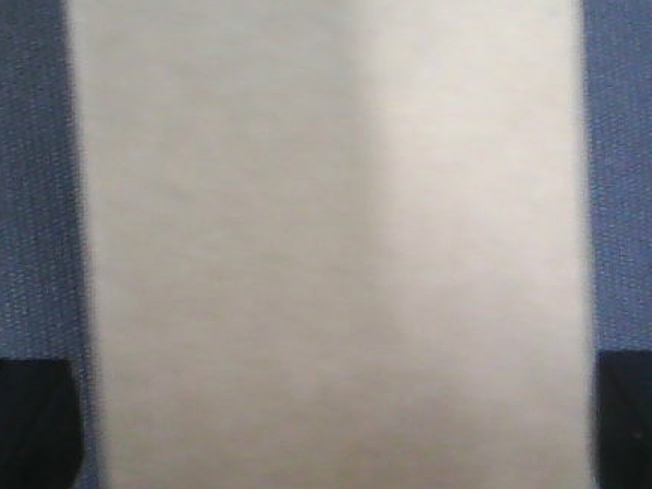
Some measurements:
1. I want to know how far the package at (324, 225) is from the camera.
8.1 cm
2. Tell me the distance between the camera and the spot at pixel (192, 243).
8.2 cm
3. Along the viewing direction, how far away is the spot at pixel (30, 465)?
8.9 cm
